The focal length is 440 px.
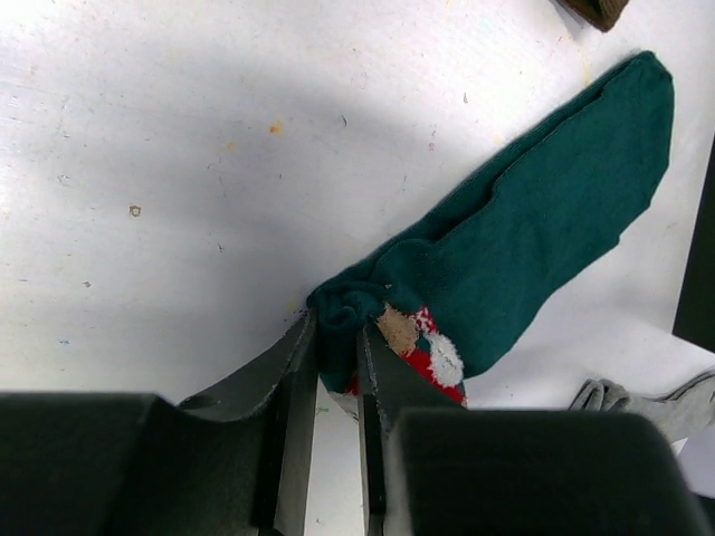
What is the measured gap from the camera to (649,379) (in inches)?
13.82

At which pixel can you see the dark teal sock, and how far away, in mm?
[537,223], 189 mm

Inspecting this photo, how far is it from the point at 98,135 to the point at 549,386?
0.864ft

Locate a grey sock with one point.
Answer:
[642,395]

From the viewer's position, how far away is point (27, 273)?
0.10m

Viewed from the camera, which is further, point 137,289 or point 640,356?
point 640,356

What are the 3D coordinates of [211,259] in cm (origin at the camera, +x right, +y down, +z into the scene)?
(-4.2, -0.3, 12.7)

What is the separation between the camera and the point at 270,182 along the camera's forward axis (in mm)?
128

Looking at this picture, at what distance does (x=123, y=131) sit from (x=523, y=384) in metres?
0.23

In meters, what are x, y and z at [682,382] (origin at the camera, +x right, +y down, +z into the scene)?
(0.300, 0.103, 0.397)

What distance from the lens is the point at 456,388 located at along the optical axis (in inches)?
6.28

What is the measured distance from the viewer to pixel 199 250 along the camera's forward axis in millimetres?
125

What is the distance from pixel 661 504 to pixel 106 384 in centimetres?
13.4

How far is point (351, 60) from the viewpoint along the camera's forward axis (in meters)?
0.13

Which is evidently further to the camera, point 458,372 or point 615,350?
point 615,350

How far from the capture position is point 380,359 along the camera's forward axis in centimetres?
10.1

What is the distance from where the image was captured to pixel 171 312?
0.416 feet

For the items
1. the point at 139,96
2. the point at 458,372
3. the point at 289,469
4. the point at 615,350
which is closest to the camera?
the point at 289,469

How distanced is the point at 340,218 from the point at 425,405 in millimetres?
83
